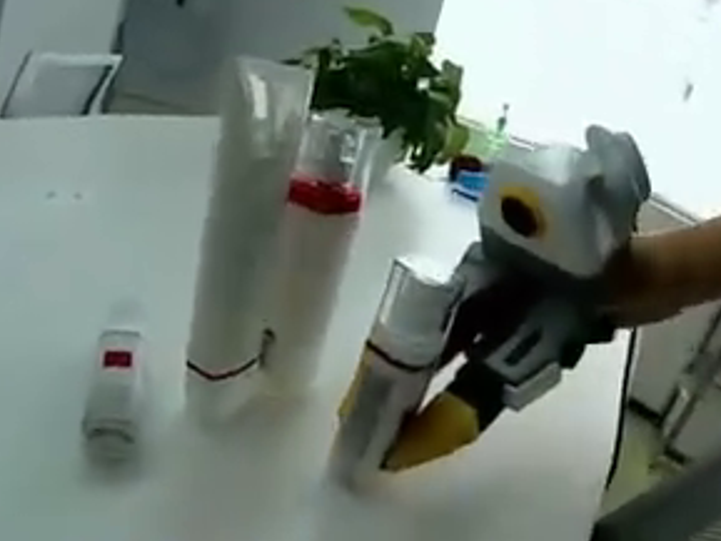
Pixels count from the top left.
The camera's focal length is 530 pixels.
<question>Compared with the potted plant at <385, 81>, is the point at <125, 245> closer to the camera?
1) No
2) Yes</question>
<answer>2</answer>
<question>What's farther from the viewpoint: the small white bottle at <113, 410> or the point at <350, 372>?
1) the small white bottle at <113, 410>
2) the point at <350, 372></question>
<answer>2</answer>
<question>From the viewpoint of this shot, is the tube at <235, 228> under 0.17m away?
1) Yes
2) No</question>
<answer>2</answer>
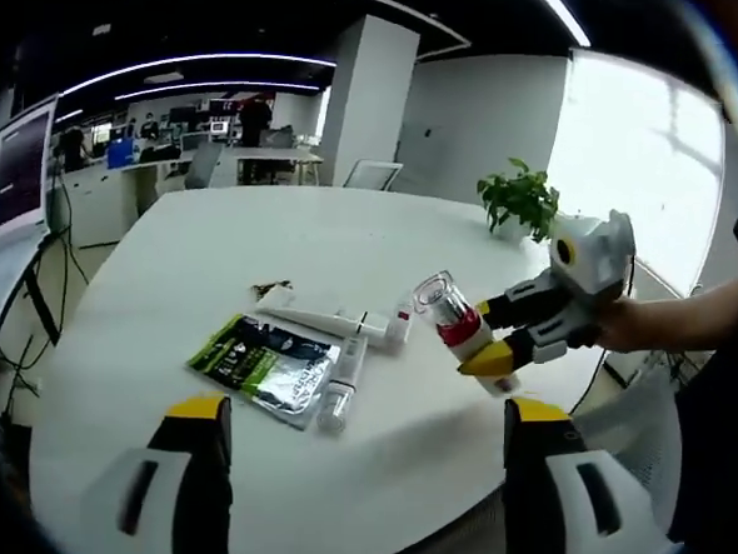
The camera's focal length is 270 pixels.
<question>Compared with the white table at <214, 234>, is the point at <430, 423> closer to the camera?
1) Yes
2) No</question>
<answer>1</answer>
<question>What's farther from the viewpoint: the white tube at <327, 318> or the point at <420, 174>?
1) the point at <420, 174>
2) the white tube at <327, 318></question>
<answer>1</answer>
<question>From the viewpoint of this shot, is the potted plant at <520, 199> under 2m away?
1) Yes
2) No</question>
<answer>1</answer>
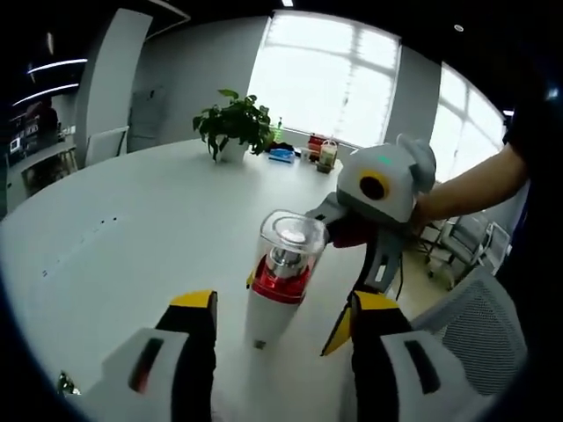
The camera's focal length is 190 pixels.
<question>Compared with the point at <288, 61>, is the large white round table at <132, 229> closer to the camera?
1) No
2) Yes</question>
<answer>2</answer>
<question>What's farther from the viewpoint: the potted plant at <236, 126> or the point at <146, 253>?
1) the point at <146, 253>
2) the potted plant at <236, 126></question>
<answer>2</answer>
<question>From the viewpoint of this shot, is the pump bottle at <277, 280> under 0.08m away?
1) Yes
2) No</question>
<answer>2</answer>
